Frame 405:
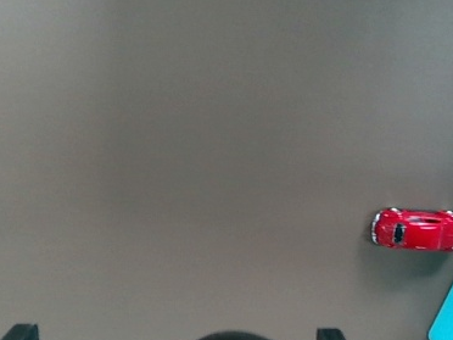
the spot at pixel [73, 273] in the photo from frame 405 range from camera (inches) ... 21.9
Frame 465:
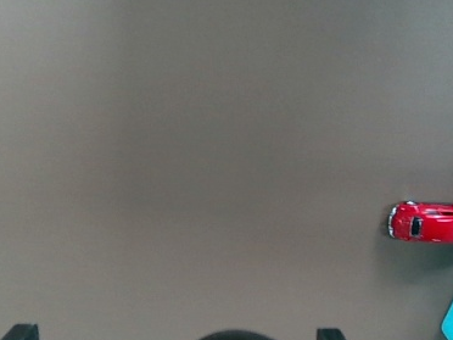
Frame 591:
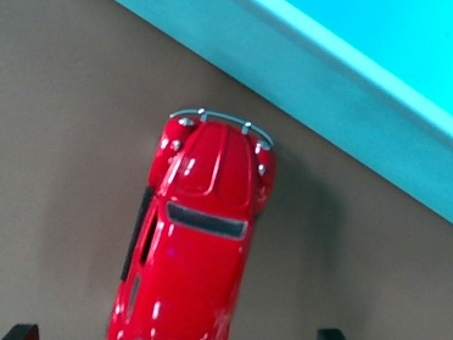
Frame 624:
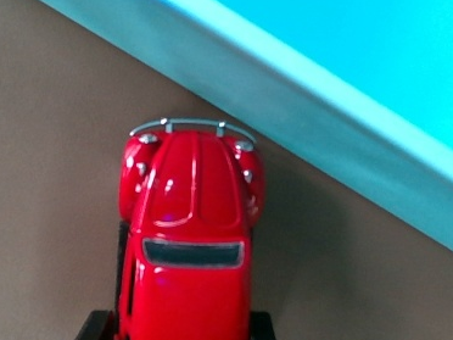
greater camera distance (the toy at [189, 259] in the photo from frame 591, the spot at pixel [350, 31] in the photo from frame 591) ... spot at pixel [350, 31] in the photo from frame 591
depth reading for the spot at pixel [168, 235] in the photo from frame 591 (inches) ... 5.8
